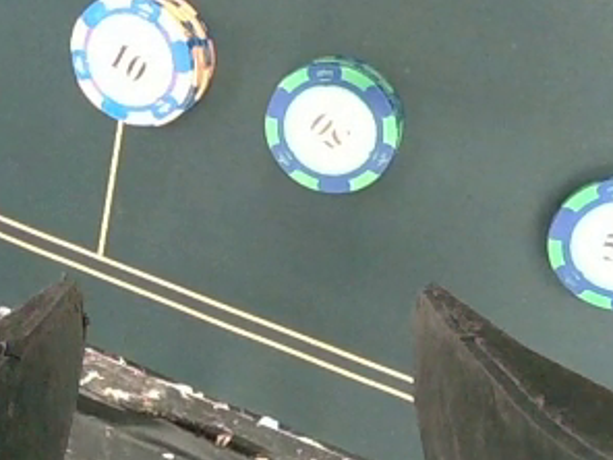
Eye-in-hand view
The spot at column 506, row 96 is less than 18 centimetres from camera, true? (yes/no) no
So how much further back is the spot at column 9, row 164 than the spot at column 568, row 407, then, in cm? Tell me briefly. 19.7 centimetres, approximately.
How much distance separates the camera from the spot at column 38, row 224, in cm? Tell me briefly. 29.7 centimetres, roughly.
Depth to the spot at column 282, row 355, please. Use cm. Tell me briefly. Close to 29.3 centimetres.
Hey, which is nearer the camera, the spot at column 541, row 388 or the spot at column 235, row 309? Tell me briefly. The spot at column 541, row 388 is closest.
